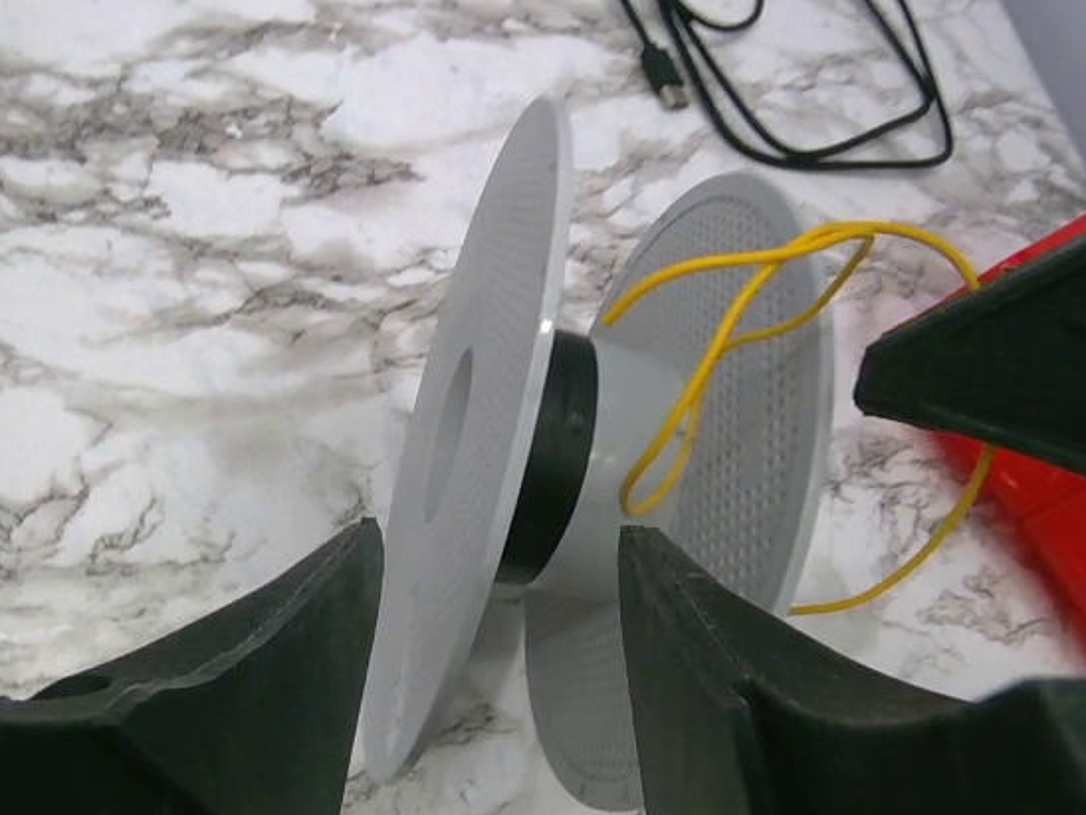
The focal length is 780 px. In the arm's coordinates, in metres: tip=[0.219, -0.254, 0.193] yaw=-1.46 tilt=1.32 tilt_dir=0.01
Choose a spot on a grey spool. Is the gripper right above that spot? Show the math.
Grey spool: at (746, 498)
Going straight down, the gripper lands at: (505, 547)
Error right in the image: about 0.060 m
Error up in the image: about 0.020 m
Image right, in the arm's axes = (cos(yaw), sin(yaw)) = (cos(-1.46), sin(-1.46)) = (0.111, -0.994)
Image up, in the arm's axes = (-sin(yaw), cos(yaw)) = (0.994, 0.111)
Move = error right * image right + error up * image up = 0.060 * (0.111, -0.994) + 0.020 * (0.994, 0.111) = (0.027, -0.057) m
Target = tip + move = (0.219, -0.254) + (0.027, -0.057) = (0.246, -0.311) m
Length of the move = sqrt(0.027^2 + (-0.057)^2) = 0.063 m
Lined up (within 0.02 m)? 0.063 >= 0.02, so no
